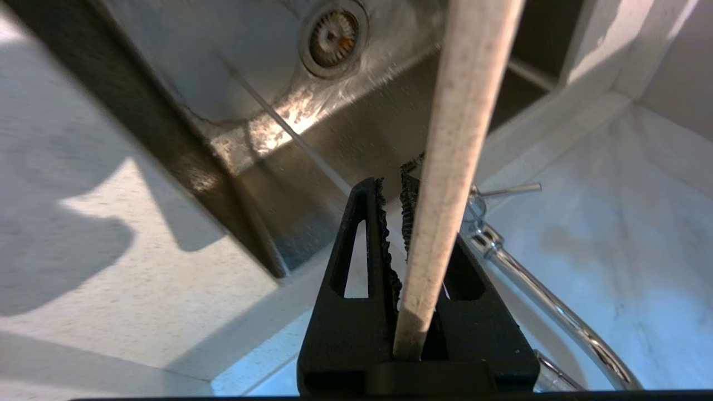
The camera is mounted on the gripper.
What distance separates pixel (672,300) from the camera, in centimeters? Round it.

It's roughly 54 centimeters from the lens.

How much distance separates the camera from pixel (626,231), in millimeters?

605 millimeters.

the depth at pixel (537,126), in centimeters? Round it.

About 66 centimeters.

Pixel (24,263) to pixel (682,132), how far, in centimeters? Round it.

About 99 centimeters, straight-line.

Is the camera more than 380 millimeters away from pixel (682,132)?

yep

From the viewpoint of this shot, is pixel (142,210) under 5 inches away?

nope

